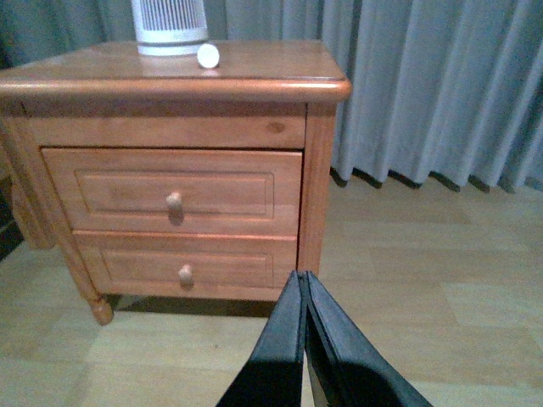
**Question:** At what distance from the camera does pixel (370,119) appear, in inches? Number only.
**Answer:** 41.8

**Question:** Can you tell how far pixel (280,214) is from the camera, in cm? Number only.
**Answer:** 52.8

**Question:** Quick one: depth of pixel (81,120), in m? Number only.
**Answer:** 0.471

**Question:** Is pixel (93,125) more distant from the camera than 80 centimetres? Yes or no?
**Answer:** no

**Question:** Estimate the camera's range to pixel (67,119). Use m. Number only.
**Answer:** 0.472

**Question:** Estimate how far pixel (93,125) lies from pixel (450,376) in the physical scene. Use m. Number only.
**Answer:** 0.738

